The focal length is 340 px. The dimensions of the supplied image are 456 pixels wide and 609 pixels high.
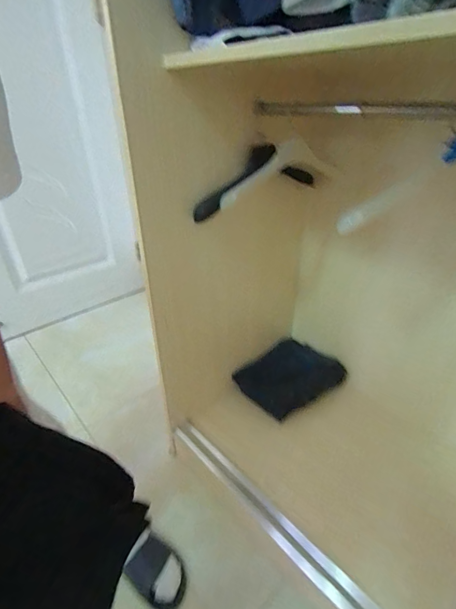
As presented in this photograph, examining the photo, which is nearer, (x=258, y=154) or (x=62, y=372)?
(x=258, y=154)

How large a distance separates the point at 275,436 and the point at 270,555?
31.9cm

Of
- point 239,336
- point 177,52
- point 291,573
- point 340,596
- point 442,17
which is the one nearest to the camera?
point 442,17

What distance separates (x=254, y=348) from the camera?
1.316 m

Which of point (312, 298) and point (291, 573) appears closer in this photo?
point (291, 573)

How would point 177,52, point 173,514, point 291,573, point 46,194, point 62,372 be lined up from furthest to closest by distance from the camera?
point 46,194 → point 62,372 → point 173,514 → point 291,573 → point 177,52

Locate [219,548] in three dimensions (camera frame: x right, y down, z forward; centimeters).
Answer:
(-2.4, 67.7, 92.6)

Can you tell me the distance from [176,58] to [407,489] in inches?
47.72

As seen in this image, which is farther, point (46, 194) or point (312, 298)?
point (46, 194)

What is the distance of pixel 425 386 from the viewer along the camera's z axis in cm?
109.6

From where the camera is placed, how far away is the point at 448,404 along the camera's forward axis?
1.048 m

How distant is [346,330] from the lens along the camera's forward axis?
1.272 meters

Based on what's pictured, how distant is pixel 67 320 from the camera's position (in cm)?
200.5

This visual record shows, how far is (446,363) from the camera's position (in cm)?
105.0

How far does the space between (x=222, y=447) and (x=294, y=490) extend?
0.243 metres

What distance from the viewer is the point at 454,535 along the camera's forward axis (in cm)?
84.8

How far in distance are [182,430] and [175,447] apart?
115 millimetres

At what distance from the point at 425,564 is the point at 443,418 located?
42.3 cm

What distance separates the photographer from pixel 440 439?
104.8 centimetres

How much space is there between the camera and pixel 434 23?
336 mm

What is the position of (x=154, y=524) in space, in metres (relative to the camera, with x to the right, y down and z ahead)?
(-0.209, 0.629, 0.951)

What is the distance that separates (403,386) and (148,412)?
101.3 centimetres

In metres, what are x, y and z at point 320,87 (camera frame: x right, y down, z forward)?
(0.197, -0.460, 0.718)
